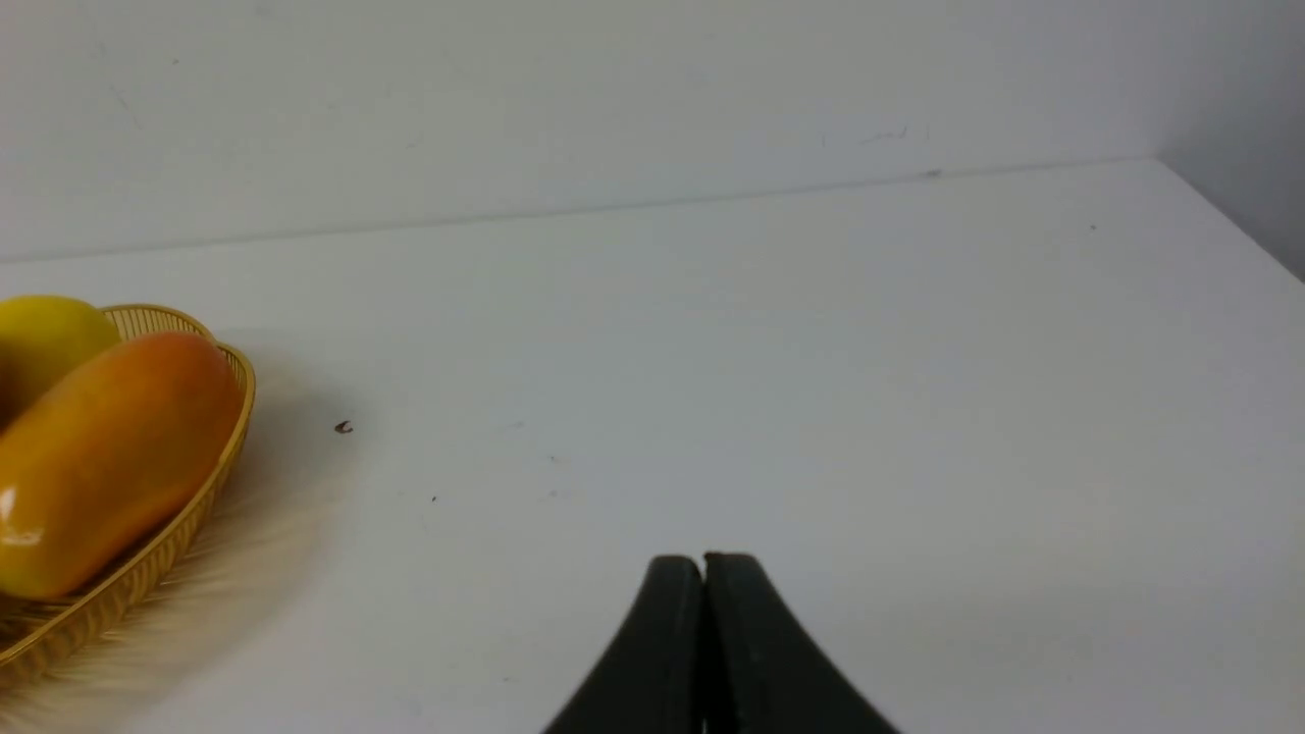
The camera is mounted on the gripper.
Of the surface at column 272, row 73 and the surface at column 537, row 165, the surface at column 537, row 165 is lower.
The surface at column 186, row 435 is 0.04 metres above the table.
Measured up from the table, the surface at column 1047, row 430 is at 0.00 metres.
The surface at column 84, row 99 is 0.09 metres above the table.
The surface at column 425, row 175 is 0.03 metres above the table.
